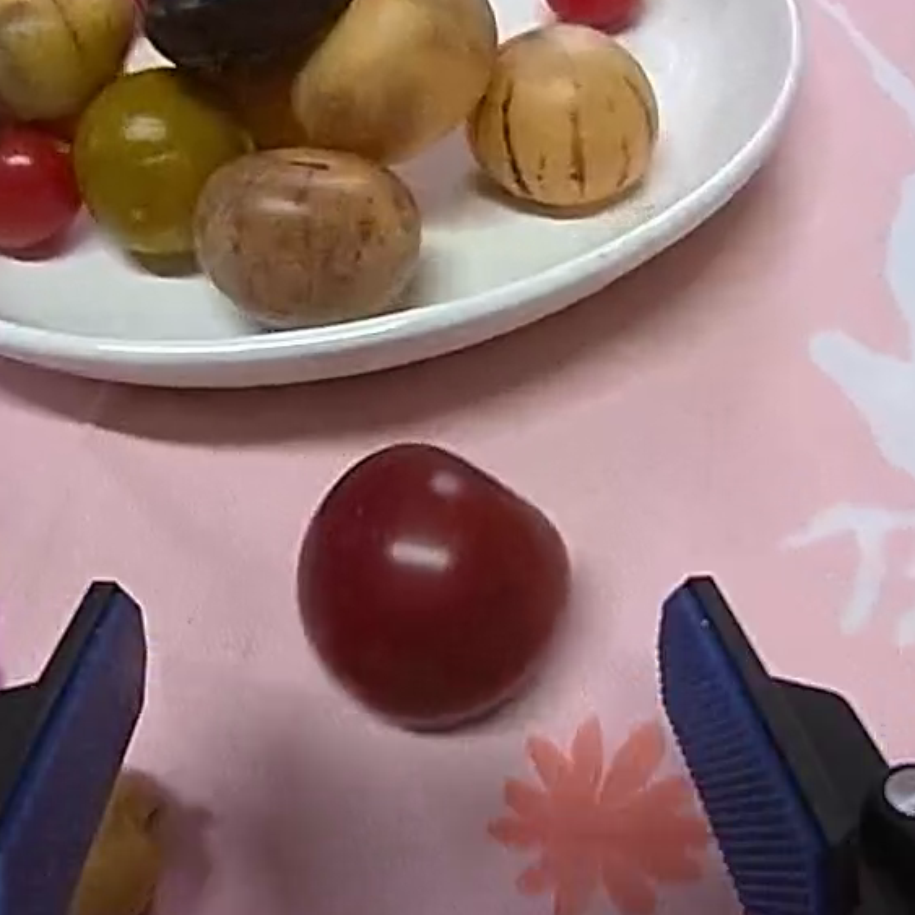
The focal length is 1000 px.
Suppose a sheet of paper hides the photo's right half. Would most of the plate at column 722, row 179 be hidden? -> yes
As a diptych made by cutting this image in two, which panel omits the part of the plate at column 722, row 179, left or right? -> left
